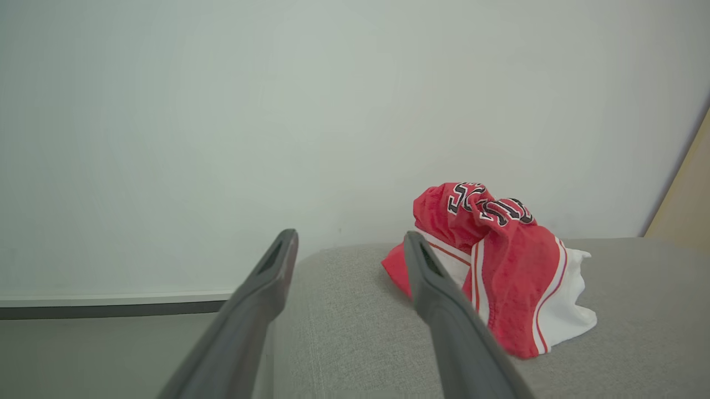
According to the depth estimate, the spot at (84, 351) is 58.9 centimetres from the camera.
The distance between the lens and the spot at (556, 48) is 66.1 centimetres.
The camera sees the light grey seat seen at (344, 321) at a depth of 32.5 centimetres.
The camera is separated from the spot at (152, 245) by 64.3 centimetres.
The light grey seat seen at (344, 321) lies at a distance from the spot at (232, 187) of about 45.5 centimetres.
